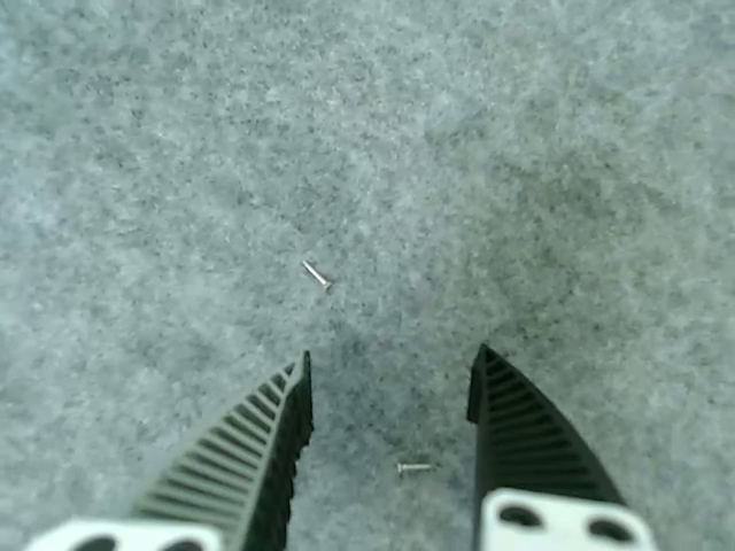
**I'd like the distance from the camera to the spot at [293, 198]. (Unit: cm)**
about 13.3 cm

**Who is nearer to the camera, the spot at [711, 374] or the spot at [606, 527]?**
the spot at [606, 527]

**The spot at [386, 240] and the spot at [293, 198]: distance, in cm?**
about 2.6 cm

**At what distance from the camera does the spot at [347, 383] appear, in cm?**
about 13.5 cm

